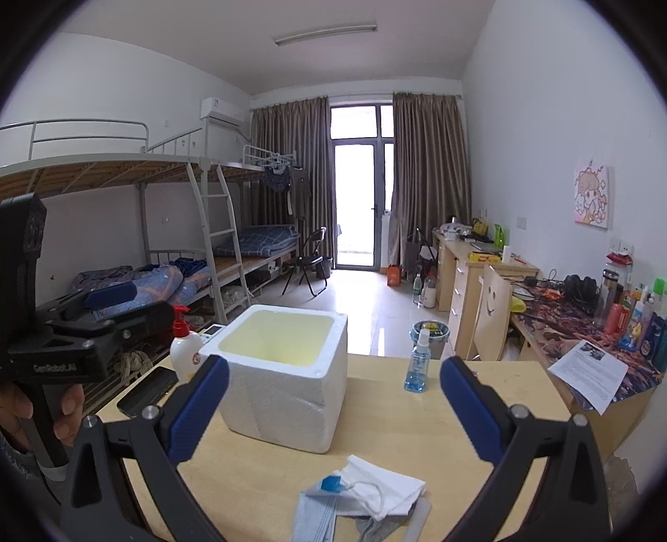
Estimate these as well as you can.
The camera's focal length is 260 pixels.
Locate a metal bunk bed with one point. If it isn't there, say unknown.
(144, 224)
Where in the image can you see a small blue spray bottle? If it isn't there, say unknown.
(417, 367)
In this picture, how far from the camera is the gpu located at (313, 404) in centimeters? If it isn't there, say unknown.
unknown
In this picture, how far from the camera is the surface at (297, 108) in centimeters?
The surface at (297, 108) is at a depth of 324.5 cm.
